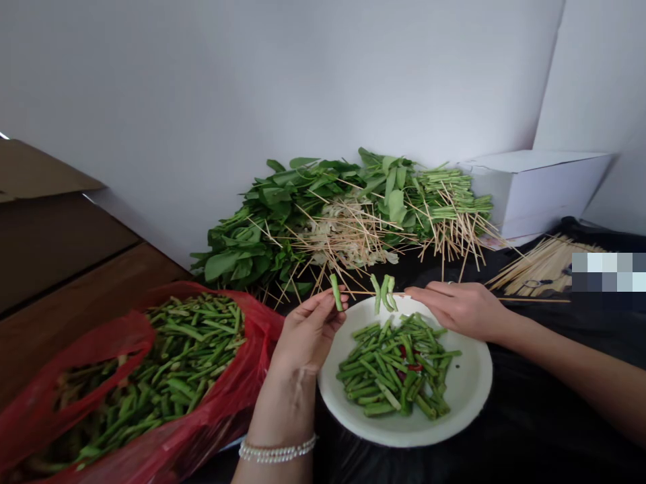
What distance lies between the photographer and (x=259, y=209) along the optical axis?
579mm

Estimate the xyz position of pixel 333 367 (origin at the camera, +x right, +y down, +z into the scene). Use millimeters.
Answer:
(16, 228, 288)

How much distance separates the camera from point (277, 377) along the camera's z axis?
226 mm

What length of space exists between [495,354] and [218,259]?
0.538m

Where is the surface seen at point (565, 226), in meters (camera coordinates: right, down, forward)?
(0.552, -0.049, 0.369)

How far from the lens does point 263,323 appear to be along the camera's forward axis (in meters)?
0.335

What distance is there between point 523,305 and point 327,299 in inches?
11.58

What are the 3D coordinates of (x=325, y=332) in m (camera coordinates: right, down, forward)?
(0.005, 0.162, 0.287)

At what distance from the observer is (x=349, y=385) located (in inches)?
10.47

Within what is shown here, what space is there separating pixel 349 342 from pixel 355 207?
0.396 meters

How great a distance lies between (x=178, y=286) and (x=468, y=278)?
56.5cm

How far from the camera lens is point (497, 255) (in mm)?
385

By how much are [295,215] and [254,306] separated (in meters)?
0.301

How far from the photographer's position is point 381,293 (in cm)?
27.1

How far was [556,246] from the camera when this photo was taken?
353 mm

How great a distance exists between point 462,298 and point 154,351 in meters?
0.465

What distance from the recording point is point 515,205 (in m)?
0.376

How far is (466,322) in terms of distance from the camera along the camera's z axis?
0.649 ft
